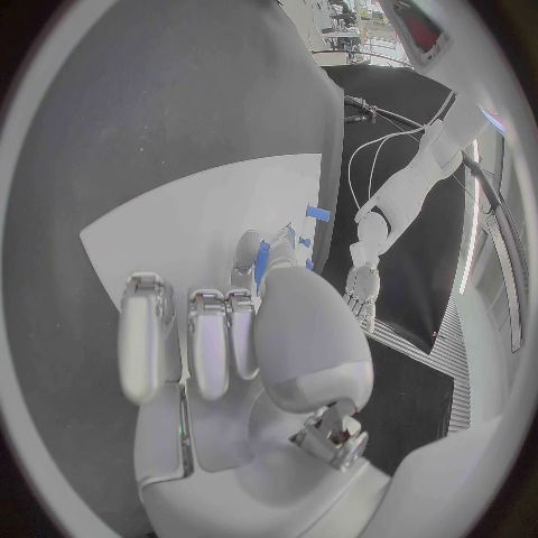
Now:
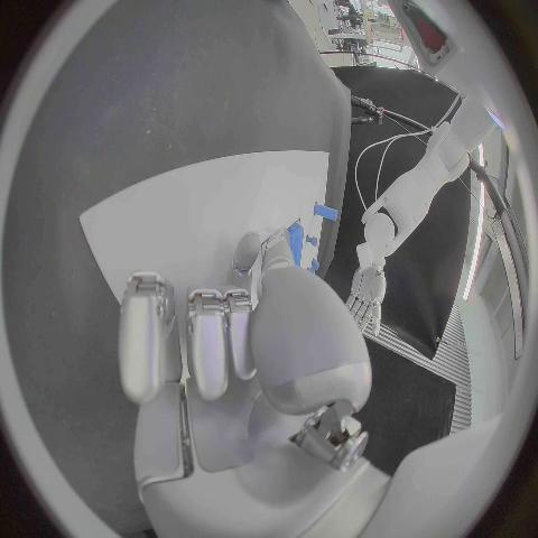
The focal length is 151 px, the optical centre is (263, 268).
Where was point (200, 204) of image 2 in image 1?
[194, 216]
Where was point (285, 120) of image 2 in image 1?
[277, 126]
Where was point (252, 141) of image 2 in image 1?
[245, 150]
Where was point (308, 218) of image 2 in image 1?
[301, 220]
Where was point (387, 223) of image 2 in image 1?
[379, 222]
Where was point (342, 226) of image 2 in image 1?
[336, 226]
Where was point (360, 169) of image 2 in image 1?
[353, 169]
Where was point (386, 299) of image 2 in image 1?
[381, 296]
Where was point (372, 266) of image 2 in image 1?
[366, 264]
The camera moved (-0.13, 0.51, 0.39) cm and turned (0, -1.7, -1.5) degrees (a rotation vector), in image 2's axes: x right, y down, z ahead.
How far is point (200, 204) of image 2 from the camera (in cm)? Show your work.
Same point in image 1: (194, 216)
Lens distortion: too large to triangulate
Estimated depth ≈ 9.9 cm
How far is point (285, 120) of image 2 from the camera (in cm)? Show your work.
Same point in image 1: (277, 126)
Lens distortion: small
Corrected for the turn = (277, 126) rotated by (0, 1.7, 1.5) degrees = (285, 126)
Disparity in y = 126 - 120 = 6 px, too small to triangulate
Estimated depth ≈ 15.2 cm
